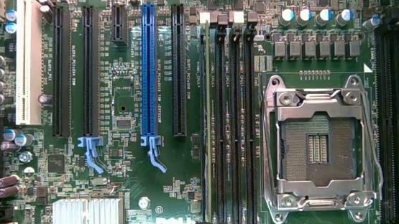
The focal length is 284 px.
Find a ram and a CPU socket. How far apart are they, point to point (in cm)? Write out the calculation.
Ram: pixel (208, 120), depth ~ 19.5 cm
CPU socket: pixel (319, 141), depth ~ 19.8 cm
Offset across the image ~ 7.9 cm
Depth offset = 19.8 - 19.5 = 0.3 cm
Straight-line distance = sqrt(offset across the image**2 + depth offset**2) = sqrt(7.9**2 + 0.3**2) = 7.9 cm
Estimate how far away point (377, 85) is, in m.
0.202
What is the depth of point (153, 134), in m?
0.191
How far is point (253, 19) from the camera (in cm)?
18.3
